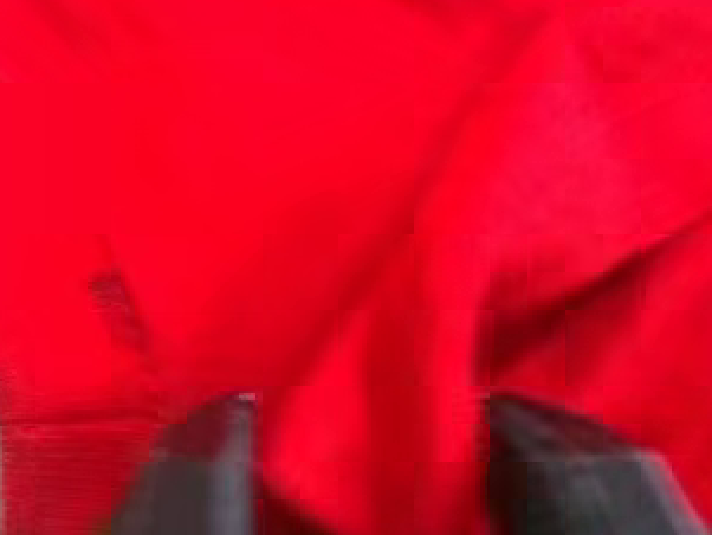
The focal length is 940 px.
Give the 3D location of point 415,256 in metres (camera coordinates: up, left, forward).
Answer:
(0.001, -0.006, 0.096)

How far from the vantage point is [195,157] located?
11.2 cm

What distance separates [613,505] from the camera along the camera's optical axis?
0.071 metres

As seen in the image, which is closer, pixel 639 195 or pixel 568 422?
pixel 568 422

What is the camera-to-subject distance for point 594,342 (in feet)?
0.350

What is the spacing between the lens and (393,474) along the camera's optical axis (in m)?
0.084

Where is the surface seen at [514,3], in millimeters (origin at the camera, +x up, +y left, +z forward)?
(36, -21, 133)

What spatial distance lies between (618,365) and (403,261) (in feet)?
0.092

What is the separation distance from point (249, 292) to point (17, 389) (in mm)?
27

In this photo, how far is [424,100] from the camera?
0.122 meters

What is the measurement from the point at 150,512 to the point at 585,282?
5.9 cm

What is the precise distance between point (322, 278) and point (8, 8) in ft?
0.175

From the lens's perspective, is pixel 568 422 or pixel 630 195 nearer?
pixel 568 422

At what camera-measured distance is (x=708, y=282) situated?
110 millimetres

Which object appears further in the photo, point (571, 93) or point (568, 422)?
point (571, 93)

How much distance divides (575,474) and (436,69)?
0.220 feet

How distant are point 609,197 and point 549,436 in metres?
0.042

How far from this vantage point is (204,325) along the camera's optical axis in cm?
10.0

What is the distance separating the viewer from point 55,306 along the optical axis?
0.322 ft

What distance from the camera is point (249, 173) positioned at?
0.113 meters

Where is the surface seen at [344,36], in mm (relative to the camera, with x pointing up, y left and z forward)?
(31, 2, 128)
